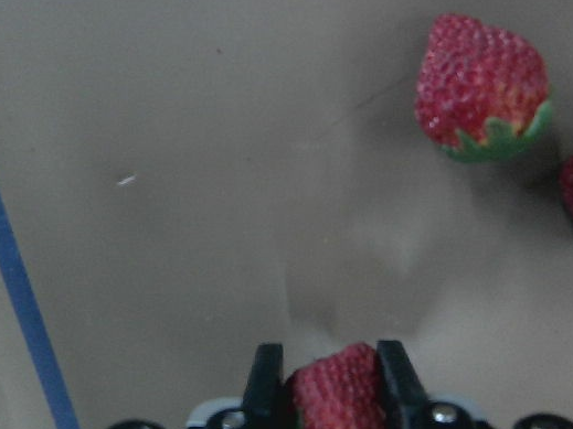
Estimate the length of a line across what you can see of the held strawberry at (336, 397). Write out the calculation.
Actual span ≈ 2.3 cm
Opposite edges: (292, 397), (378, 397)
Span in pixels = 378 - 292 = 86 px
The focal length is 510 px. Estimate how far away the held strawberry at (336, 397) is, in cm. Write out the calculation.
Depth = focal length * actual span / span in pixels = 510 * 2.3 / 86 = 13.6 cm
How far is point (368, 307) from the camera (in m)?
0.165
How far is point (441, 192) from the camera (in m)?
0.151
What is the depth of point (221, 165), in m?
0.157
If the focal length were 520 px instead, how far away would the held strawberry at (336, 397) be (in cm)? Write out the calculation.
Depth = focal length * actual span / span in pixels = 520 * 2.3 / 86 = 13.9 cm
